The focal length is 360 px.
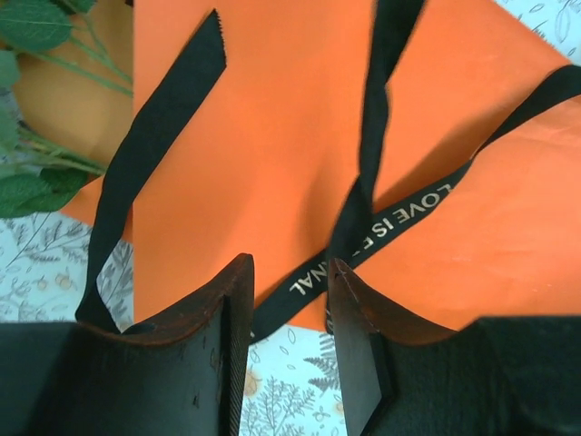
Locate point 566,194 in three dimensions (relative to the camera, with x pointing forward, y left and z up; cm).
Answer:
(21.7, -17.2, 1.5)

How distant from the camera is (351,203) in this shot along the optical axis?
0.744 feet

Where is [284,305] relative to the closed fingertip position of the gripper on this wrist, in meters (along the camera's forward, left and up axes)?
(0.098, 0.003, -0.042)

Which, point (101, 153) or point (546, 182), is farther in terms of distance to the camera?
point (101, 153)

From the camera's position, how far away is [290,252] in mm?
241

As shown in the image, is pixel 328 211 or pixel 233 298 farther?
pixel 328 211

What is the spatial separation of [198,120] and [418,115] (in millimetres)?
135

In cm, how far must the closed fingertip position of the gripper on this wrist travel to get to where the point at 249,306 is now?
2.4

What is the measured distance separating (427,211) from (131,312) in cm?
23.6

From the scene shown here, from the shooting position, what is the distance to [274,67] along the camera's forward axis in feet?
0.703

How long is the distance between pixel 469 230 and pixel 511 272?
0.038 meters

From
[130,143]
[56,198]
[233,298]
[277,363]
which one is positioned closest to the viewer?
[233,298]

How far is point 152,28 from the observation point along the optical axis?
19.2cm

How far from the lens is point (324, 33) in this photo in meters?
0.211

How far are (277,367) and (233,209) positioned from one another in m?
0.138

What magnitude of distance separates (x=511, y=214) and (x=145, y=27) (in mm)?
243

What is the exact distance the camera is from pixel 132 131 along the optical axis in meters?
0.205

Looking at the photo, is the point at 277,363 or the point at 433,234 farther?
the point at 277,363

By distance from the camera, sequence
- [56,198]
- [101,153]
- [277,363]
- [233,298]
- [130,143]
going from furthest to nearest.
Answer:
1. [277,363]
2. [101,153]
3. [56,198]
4. [130,143]
5. [233,298]

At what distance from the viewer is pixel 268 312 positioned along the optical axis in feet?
0.812

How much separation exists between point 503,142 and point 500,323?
22.3 cm

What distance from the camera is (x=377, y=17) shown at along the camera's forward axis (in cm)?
20.9

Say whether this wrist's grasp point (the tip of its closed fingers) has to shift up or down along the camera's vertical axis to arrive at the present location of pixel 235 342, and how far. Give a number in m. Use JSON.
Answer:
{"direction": "down", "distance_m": 0.020}

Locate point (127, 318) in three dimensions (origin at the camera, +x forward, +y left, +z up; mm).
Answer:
(285, 129, -80)

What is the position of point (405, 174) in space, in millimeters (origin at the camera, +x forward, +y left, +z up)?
(225, -75, 28)

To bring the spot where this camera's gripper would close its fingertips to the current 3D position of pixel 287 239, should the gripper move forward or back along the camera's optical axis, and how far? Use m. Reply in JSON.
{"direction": "forward", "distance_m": 0.089}

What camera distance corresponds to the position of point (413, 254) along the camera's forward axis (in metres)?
0.233
